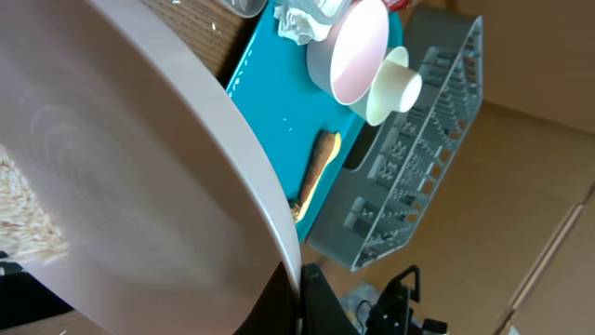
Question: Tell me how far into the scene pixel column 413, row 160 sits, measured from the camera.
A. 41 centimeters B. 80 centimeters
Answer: B.

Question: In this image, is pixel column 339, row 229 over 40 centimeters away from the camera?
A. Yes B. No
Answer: A.

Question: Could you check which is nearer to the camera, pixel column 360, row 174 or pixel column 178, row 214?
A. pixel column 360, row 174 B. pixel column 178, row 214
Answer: B.

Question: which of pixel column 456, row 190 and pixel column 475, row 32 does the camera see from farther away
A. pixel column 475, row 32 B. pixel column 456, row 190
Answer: B.

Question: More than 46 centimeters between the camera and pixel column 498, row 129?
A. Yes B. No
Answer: A.

